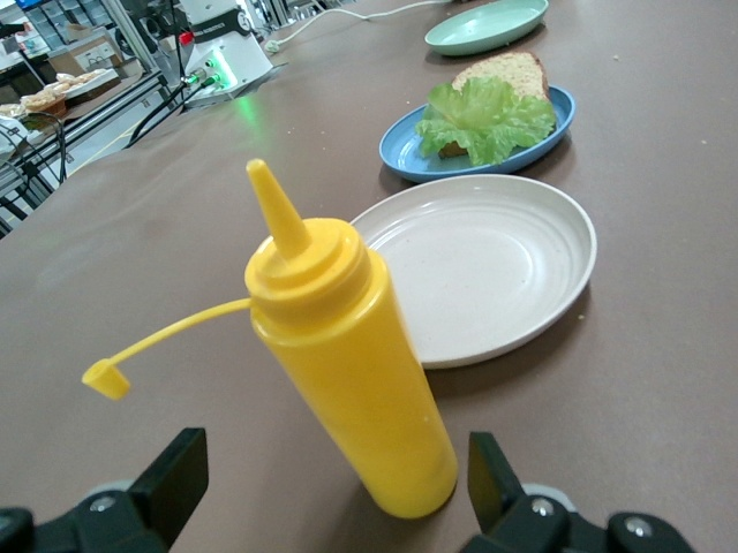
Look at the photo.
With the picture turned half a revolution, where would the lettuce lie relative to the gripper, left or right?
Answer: left
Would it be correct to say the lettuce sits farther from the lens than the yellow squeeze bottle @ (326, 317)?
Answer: yes
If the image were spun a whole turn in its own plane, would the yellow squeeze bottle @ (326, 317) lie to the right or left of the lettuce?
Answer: left
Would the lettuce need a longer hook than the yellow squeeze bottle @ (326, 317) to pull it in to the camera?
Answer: yes
